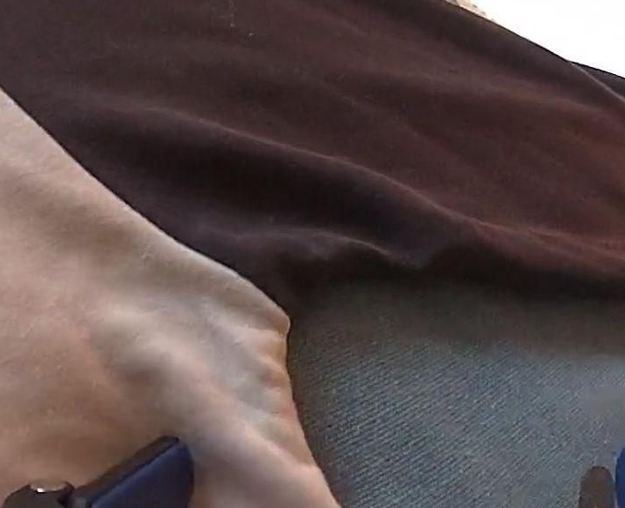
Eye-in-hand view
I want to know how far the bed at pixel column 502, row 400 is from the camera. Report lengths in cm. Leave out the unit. 19.1
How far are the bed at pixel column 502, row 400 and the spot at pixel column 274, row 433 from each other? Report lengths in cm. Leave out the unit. 7.9
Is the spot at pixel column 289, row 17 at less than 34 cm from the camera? yes
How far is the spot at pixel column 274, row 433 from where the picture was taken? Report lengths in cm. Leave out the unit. 14.9
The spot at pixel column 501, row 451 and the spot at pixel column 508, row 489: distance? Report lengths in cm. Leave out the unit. 1.1
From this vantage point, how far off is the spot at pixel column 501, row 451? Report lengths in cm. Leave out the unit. 18.2
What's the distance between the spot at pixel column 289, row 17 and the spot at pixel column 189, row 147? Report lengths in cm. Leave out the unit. 8.6
